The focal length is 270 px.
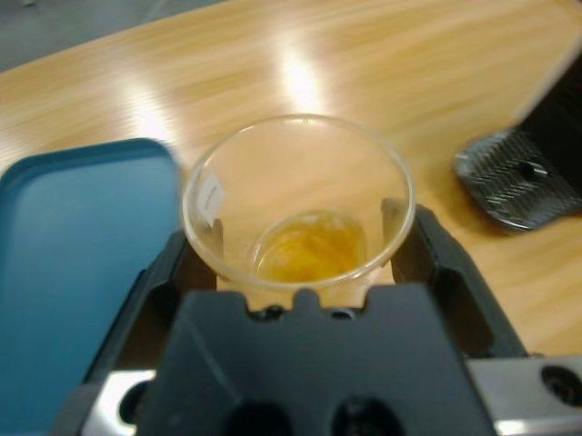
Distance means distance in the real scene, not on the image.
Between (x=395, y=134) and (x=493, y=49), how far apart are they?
17.7cm

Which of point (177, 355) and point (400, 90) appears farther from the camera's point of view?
point (400, 90)

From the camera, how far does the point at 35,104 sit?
28.6 cm

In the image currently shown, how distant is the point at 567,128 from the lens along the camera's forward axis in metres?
0.188

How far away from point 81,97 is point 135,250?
0.203m

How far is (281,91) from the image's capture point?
0.922 ft

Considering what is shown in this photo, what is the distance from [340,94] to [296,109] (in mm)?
50

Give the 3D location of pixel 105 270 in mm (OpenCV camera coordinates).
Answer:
(-152, 28, 212)

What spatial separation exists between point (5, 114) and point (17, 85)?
1.79 inches

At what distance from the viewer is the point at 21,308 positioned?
20.3 cm

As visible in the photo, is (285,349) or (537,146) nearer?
(285,349)

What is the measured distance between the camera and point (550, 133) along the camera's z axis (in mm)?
201

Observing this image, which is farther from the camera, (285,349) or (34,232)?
(34,232)

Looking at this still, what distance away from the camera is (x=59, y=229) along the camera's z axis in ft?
0.744

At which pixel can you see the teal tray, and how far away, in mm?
(77, 263), 215 mm

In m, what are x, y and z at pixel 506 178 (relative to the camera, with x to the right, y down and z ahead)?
(0.163, -0.044, 0.208)

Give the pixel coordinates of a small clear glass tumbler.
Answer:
[298,200]

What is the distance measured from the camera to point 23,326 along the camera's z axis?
198 mm

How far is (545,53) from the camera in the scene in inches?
11.58
